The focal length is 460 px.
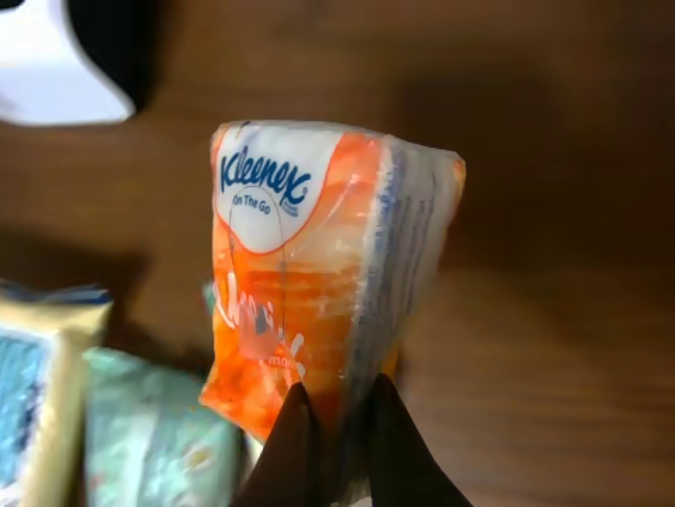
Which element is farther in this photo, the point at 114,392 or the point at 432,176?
the point at 114,392

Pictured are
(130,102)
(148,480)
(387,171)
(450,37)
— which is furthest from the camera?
(130,102)

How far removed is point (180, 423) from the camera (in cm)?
17.3

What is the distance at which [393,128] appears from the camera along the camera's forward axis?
200 millimetres

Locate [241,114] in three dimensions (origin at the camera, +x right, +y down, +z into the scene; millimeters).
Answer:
(-47, -67, 219)

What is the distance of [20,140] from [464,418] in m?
0.271

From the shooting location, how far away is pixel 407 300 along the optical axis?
0.091m

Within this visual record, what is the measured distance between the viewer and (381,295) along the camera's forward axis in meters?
0.083

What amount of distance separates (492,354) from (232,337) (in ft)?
0.391

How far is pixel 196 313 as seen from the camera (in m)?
0.211

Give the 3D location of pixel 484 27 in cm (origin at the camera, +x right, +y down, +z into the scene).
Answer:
(6.3, -9.7, 19.6)

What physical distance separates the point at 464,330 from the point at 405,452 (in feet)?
0.413

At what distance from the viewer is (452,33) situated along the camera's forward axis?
0.653 ft

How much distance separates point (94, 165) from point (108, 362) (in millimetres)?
105

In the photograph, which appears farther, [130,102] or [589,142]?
[130,102]

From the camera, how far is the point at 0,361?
18.8cm

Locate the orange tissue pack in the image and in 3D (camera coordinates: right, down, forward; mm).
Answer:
(317,268), at (-4, 3, 82)

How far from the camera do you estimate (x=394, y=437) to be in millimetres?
68
